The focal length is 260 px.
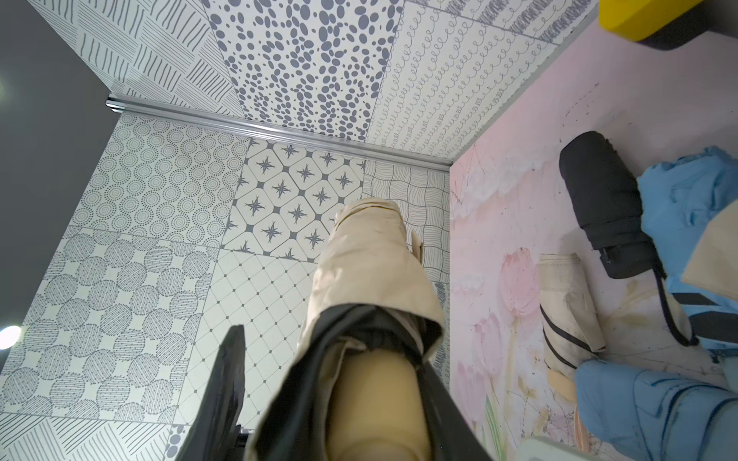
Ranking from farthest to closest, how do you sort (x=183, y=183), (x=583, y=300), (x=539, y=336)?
(x=183, y=183), (x=539, y=336), (x=583, y=300)

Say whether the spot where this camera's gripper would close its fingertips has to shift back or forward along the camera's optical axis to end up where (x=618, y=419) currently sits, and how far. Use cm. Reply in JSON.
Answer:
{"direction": "forward", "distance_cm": 14.2}

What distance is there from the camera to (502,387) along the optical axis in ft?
1.448

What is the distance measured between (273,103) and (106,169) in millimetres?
447

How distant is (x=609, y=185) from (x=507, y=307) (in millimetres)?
252

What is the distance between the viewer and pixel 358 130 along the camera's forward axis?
71.4 centimetres

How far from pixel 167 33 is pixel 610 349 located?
0.852 meters

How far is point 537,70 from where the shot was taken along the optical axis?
48.6 cm

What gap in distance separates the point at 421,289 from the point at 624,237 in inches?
11.49

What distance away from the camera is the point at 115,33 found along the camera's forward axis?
520 millimetres

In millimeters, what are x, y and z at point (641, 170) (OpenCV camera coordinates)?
(304, -56, 283)

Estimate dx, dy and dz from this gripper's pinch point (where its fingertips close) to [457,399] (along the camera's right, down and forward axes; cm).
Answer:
(20.2, 30.7, 47.2)

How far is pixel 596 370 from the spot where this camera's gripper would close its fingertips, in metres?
0.307

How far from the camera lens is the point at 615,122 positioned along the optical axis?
318 mm

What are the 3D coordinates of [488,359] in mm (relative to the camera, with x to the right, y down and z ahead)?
(233, 236, 487)

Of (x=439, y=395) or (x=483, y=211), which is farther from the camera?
(x=483, y=211)

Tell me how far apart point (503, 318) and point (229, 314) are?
1.940 feet

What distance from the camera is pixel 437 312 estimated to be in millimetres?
86

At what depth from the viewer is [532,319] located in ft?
1.314

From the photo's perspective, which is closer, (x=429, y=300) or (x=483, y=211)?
(x=429, y=300)

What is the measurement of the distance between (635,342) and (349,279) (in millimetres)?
353

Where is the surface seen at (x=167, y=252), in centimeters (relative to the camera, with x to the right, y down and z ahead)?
(-47.7, 6.1, 62.1)

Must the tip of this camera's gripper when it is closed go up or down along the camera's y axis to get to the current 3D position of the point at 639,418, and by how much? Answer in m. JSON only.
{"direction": "down", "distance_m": 0.106}

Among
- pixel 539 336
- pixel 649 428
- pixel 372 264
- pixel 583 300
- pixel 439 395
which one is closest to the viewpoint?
pixel 439 395

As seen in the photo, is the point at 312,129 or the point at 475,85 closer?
the point at 475,85

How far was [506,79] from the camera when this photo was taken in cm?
51.8

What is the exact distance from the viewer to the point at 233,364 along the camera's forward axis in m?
0.120
